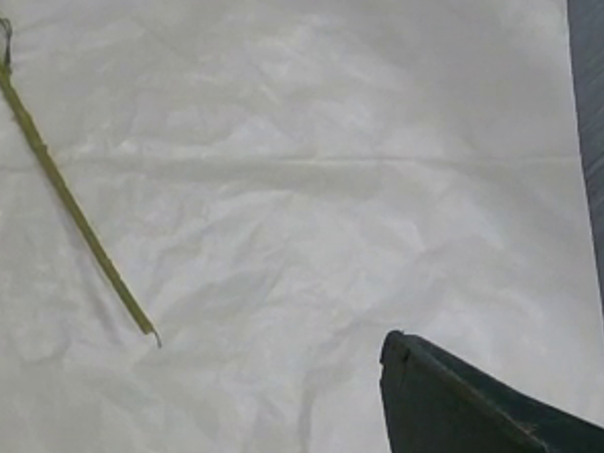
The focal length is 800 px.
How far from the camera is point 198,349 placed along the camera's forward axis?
411mm

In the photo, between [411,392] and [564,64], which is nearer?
[411,392]

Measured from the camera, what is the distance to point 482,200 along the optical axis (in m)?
0.469

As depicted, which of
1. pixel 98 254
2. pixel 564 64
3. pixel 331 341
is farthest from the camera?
pixel 564 64

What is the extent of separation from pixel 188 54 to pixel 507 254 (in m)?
0.209

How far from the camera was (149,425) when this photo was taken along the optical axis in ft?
1.300

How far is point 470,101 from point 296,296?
0.510ft

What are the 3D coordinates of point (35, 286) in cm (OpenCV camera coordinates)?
(-13.6, 3.1, 39.6)

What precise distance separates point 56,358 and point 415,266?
19.9 cm

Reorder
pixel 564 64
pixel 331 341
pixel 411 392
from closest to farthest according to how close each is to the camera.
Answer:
1. pixel 411 392
2. pixel 331 341
3. pixel 564 64

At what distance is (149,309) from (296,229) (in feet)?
0.297

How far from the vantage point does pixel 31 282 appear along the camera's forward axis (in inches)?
15.59

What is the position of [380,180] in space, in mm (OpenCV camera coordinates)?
(42, -25, 457)

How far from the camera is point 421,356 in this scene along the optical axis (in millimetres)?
130

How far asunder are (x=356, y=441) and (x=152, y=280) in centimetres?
13.5

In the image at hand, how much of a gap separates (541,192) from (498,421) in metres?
0.396

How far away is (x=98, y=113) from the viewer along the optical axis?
0.425 meters

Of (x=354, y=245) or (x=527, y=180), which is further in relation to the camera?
(x=527, y=180)

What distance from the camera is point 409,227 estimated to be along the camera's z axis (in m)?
0.455

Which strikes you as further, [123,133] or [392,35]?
[392,35]

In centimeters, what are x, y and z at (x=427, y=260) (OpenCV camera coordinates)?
(6.7, 1.9, 45.3)

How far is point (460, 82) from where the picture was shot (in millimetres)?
481

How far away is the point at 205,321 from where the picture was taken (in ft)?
1.361
